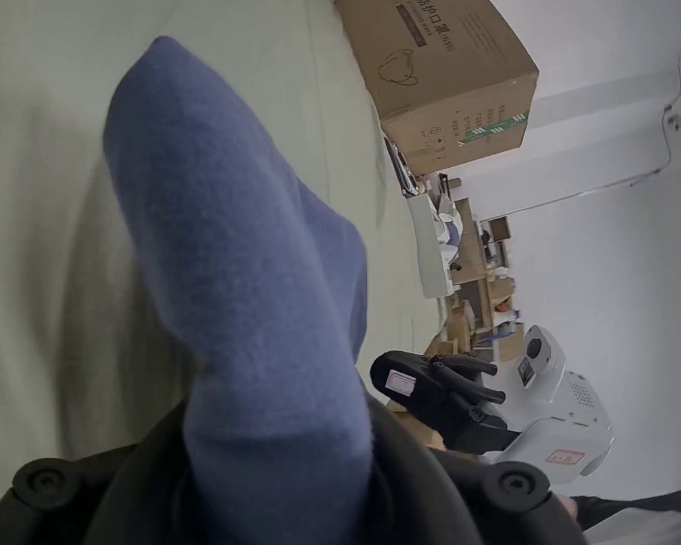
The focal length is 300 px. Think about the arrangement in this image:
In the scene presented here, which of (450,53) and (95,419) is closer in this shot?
(95,419)

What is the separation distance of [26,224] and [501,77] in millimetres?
917

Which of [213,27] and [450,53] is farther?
[450,53]

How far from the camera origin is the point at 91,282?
0.289 ft

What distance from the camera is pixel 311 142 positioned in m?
0.30

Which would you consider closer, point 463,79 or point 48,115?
point 48,115

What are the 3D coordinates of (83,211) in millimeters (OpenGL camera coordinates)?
(-103, 22, -87)

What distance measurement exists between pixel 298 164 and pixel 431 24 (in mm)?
833

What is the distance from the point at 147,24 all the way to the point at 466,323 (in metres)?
2.08

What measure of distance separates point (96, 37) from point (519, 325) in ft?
10.38

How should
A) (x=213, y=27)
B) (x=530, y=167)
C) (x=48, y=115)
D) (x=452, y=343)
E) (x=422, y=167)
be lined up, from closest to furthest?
(x=48, y=115)
(x=213, y=27)
(x=422, y=167)
(x=452, y=343)
(x=530, y=167)

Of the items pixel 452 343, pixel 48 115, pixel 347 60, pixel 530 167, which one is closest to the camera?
pixel 48 115

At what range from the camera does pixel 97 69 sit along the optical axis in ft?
0.29

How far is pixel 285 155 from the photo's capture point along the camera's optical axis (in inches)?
9.44

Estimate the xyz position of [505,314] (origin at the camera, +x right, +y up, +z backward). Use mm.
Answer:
(1552, -419, -2540)

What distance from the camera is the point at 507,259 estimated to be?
9.614 ft

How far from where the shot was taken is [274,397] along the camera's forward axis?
5.4 centimetres

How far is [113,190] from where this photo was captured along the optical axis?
0.327 ft

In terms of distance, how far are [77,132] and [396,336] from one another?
18.15 inches

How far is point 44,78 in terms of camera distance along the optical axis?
62 mm

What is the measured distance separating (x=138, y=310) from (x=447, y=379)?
0.664 feet

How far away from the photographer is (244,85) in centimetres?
20.1

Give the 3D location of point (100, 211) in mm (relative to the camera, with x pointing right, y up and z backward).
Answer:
(-99, 24, -94)
